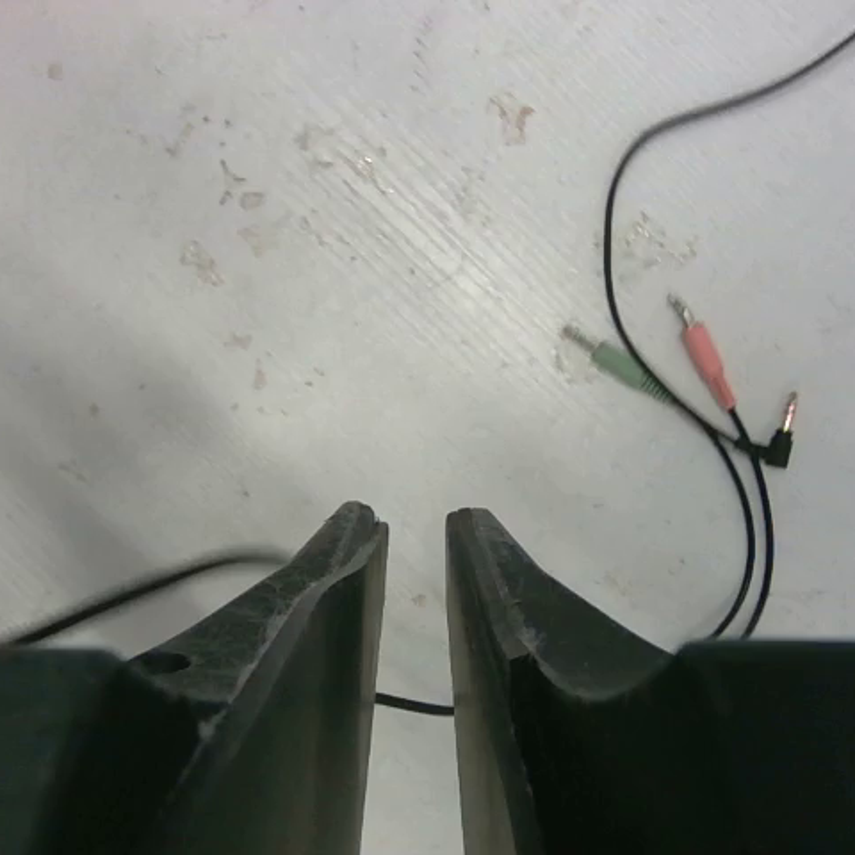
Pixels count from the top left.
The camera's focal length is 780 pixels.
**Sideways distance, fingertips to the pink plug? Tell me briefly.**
104mm right to line up with the pink plug.

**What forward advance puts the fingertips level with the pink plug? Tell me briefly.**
127mm in the pointing direction.

